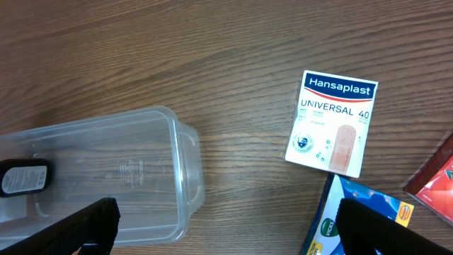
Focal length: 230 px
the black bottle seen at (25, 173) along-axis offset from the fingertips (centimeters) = 19.2
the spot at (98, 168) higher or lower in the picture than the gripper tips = higher
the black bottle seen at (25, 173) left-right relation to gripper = left
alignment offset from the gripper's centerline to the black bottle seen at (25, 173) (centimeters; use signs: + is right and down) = -28.3, 12.4
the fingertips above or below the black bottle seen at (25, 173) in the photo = below
